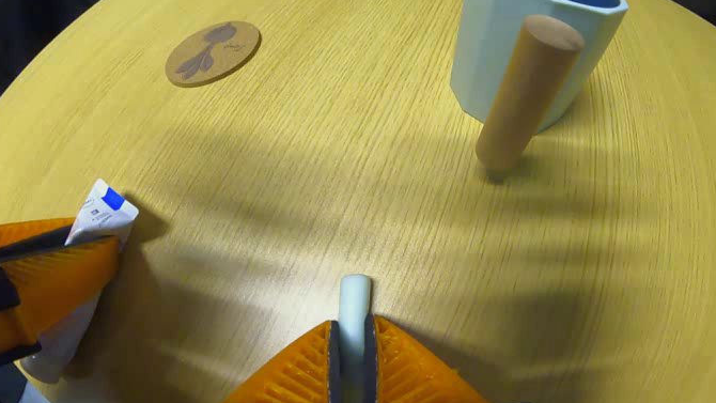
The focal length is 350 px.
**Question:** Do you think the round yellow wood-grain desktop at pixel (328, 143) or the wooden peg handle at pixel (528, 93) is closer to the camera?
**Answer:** wooden peg handle

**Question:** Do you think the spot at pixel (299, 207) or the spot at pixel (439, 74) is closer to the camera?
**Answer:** spot at pixel (299, 207)

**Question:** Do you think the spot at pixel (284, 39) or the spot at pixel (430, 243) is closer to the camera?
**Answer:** spot at pixel (430, 243)

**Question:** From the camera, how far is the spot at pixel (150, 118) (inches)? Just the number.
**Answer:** 8.4

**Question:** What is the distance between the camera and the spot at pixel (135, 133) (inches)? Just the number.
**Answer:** 8.2

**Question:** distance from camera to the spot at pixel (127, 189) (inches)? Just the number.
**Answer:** 7.4

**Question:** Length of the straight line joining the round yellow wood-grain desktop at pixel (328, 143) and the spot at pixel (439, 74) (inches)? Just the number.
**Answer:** 3.7

